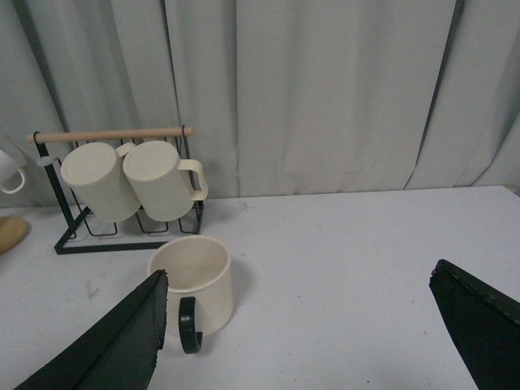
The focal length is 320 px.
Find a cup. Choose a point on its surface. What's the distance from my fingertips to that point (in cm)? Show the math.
Where the fingertips would meet: at (285, 271), depth ≈ 10.0 cm
Cup: at (196, 262), depth ≈ 42.0 cm
Forward = object depth - fingertip depth = 42.0 - 10.0 = 32.0 cm
Right of the fingertips ≈ -9.1 cm
Down from the fingertips ≈ 5.9 cm
Total distance = √(forward² + right² + down²) = √(32.0² + (-9.1)² + 5.9²) = 33.8 cm
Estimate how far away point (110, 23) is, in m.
0.458
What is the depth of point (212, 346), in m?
0.366
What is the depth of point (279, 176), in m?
0.617
